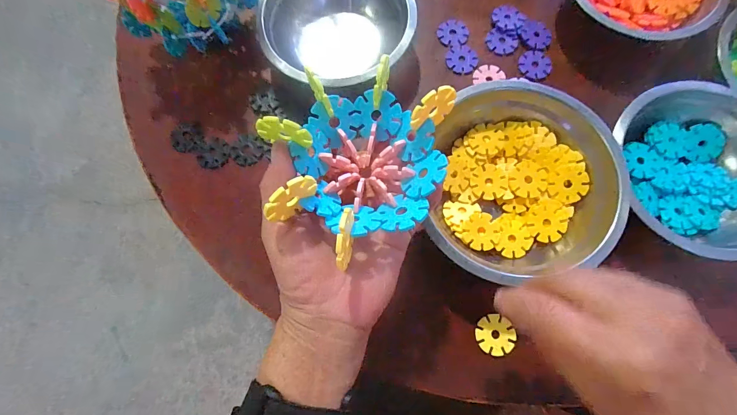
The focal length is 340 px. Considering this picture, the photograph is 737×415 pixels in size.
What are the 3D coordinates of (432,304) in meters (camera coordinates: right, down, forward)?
(0.055, 0.084, 0.296)

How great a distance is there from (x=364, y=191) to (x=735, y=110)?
32.8cm

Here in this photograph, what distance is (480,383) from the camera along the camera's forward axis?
0.903 ft

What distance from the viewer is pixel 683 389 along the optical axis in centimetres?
14.3

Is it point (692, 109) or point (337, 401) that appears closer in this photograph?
point (337, 401)

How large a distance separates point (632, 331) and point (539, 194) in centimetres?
16.1

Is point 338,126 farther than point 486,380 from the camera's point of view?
No

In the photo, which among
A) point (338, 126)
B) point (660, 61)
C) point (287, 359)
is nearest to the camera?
point (287, 359)

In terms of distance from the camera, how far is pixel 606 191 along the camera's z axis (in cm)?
27.4

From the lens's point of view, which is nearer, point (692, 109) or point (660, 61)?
point (692, 109)

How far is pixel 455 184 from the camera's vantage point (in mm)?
301

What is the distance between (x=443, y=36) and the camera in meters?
0.35

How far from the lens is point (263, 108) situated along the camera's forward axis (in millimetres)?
335

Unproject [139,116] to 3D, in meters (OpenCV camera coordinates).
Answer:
(-0.224, -0.089, 0.335)

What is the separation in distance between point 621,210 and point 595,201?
0.02m

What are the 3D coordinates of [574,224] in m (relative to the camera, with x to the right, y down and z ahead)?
(0.173, 0.014, 0.287)

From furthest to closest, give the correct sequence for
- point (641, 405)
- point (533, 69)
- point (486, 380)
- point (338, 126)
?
1. point (533, 69)
2. point (486, 380)
3. point (338, 126)
4. point (641, 405)

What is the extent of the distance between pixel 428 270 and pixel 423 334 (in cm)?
5.4

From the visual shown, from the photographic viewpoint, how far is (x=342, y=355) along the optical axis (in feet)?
0.64

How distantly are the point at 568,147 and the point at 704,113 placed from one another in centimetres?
12.2

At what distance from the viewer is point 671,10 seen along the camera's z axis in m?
0.33

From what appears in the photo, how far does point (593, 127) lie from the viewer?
0.28 m

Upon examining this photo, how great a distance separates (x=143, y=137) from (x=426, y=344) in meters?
0.33
